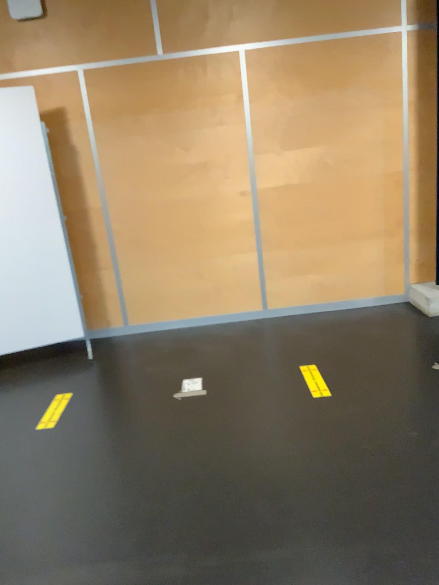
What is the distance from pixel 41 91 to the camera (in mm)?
3520

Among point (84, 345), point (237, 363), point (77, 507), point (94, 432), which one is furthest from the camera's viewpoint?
point (84, 345)

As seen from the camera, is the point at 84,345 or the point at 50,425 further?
the point at 84,345

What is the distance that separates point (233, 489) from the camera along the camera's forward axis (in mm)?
2096

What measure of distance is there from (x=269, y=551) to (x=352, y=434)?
2.65 feet

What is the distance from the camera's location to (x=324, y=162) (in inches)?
148

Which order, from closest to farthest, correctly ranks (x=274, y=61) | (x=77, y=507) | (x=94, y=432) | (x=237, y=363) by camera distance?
(x=77, y=507), (x=94, y=432), (x=237, y=363), (x=274, y=61)

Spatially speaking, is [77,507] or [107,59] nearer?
[77,507]

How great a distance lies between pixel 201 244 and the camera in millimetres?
3906

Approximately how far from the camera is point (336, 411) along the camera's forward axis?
260 centimetres

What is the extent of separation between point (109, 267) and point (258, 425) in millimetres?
1974

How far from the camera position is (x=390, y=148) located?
373 cm

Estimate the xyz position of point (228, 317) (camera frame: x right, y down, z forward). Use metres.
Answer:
(0.08, 0.26, 4.06)

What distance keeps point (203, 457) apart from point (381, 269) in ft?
7.80

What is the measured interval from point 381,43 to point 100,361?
3.08 meters

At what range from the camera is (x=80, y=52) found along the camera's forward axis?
3482mm

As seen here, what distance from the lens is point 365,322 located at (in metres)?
3.77

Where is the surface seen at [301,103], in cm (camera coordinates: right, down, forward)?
(62, -136, 362)

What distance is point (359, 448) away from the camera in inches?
89.4

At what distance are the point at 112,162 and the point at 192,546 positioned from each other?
2781 millimetres

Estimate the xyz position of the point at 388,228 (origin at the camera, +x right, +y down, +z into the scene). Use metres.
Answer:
(1.36, -0.46, 3.90)

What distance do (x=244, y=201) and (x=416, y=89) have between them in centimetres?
149
